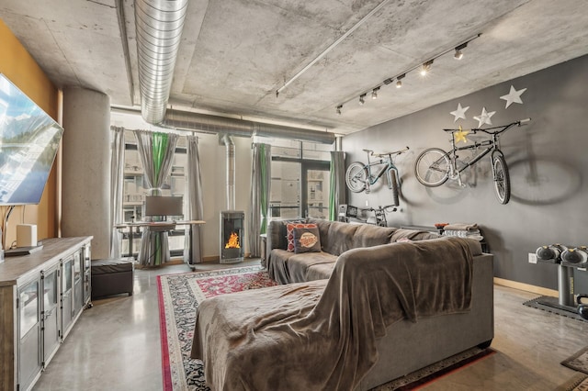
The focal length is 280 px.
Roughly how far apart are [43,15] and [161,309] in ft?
9.93

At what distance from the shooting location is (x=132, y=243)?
539cm

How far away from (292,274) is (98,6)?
3.39 meters

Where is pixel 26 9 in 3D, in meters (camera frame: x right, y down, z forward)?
(-2.19, -1.52, 2.27)

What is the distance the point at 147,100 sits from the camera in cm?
378

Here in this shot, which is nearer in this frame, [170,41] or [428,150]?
[170,41]

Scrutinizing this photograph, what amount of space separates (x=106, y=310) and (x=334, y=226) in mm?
3142

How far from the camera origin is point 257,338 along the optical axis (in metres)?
1.44

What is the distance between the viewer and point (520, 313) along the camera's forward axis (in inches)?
122

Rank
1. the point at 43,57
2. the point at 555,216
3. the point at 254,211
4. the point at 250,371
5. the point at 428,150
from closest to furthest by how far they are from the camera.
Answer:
the point at 250,371
the point at 43,57
the point at 555,216
the point at 428,150
the point at 254,211

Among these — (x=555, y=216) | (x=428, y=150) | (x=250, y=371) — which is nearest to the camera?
(x=250, y=371)

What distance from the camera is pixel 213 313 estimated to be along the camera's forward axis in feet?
6.01

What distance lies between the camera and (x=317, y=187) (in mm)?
7426

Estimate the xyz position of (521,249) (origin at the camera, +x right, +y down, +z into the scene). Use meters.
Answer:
(3.27, 0.77, 3.98)

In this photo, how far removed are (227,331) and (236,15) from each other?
2.72 m

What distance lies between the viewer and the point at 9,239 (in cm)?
256

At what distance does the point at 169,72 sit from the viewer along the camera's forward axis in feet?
9.86

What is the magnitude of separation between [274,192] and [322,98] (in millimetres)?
2735

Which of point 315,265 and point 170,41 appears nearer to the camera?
point 170,41

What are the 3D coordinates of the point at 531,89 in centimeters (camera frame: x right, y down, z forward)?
(334, -149, 389)

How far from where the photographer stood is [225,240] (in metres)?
5.53

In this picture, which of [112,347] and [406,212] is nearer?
[112,347]

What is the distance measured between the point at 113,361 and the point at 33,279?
0.88 m
